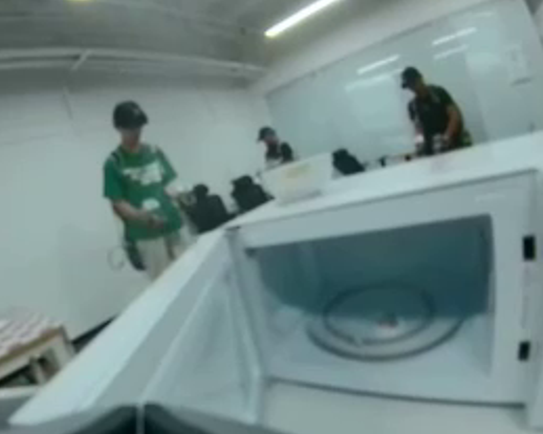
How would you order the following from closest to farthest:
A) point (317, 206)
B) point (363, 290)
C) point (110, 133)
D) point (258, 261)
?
point (317, 206) < point (258, 261) < point (363, 290) < point (110, 133)

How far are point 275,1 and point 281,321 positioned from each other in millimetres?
5678

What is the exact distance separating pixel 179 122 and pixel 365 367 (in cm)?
436.8

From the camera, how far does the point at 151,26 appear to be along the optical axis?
385.8 cm

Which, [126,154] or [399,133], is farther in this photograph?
[399,133]

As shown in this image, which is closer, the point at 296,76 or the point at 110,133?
the point at 110,133

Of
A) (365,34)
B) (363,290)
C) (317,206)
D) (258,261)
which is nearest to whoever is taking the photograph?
(317,206)

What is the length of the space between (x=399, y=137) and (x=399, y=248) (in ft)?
16.247

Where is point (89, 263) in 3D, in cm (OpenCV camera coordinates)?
(-178.9, 45.1, 276.5)

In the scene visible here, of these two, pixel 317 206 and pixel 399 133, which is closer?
pixel 317 206

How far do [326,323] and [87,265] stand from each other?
2.925 meters

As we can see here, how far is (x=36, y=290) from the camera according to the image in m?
2.246

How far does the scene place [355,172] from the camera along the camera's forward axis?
5.015m

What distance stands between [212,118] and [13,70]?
118.23 inches

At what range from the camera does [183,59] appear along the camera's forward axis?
3856mm

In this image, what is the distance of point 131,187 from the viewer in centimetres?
196.6

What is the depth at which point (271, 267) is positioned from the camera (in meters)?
0.500

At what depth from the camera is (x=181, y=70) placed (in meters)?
4.250

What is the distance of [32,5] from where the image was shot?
7.305ft

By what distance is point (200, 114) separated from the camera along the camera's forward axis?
468.9 cm

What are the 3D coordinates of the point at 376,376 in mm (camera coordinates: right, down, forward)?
(144, 194, 395)

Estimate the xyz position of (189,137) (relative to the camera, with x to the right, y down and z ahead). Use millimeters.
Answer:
(-1097, -1149, 4377)

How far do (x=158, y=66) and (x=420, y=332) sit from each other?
423.2 centimetres
